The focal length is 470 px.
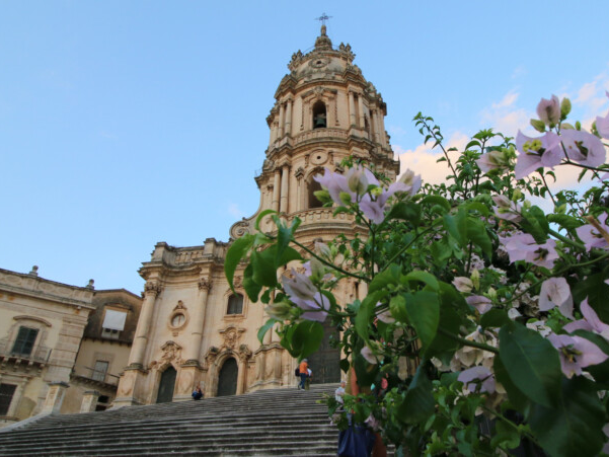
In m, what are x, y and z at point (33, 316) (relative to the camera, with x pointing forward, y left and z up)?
(25.39, 14.04, -4.60)

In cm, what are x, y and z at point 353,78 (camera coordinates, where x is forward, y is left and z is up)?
(2825, -300, 912)

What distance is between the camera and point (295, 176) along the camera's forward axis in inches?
985

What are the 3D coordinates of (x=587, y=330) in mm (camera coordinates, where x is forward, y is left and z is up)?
(1191, -751, -271)

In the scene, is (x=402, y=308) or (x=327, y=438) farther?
(x=327, y=438)

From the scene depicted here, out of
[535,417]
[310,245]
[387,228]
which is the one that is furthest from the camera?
[310,245]

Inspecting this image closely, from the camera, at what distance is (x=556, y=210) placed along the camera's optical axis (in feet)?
6.11

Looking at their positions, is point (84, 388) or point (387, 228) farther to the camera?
point (84, 388)

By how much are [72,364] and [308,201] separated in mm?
14991

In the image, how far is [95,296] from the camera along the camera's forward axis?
104ft

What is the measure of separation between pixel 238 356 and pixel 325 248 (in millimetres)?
19540

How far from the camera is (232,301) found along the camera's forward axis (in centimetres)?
2266

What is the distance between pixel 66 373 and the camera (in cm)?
2492

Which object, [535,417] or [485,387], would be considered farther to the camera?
[485,387]

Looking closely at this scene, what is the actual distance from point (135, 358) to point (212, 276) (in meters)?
4.97

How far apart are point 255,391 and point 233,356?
3.32 m

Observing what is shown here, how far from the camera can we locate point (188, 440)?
32.3 ft

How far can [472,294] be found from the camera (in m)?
1.78

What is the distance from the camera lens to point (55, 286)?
87.4 ft

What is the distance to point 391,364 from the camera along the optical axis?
217 centimetres

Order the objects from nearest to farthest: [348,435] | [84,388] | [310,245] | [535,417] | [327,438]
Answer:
[535,417] < [348,435] < [327,438] < [310,245] < [84,388]

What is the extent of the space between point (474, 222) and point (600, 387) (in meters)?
0.61

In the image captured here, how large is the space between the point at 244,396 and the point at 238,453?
26.6 ft
